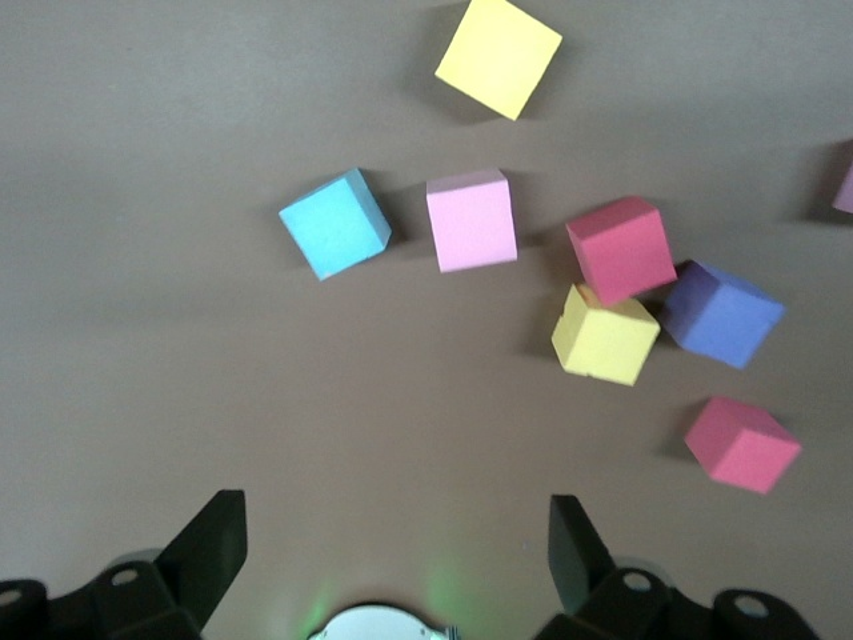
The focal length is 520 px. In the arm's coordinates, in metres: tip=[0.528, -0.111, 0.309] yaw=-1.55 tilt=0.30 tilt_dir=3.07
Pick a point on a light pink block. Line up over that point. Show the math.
Light pink block: at (469, 206)
Spot straight below the gripper: (428, 258)
Offset right in the picture ≈ 0.033 m
Offset up in the picture ≈ 0.056 m
Picture right, in the arm's axes = (cos(yaw), sin(yaw)) = (cos(-1.55), sin(-1.55)) = (0.021, -1.000)
Picture up, in the arm's axes = (-sin(yaw), cos(yaw)) = (1.000, 0.021)
Move = offset right × picture right + offset up × picture up = 0.033 × (0.021, -1.000) + 0.056 × (1.000, 0.021) = (0.057, -0.032) m
Target = tip + move = (0.528, -0.111) + (0.057, -0.032) = (0.585, -0.143) m
Length of the move = √(0.057² + (-0.032)²) = 0.065 m
Lined up already (within 0.02 m)? 0.065 ≥ 0.02, so no
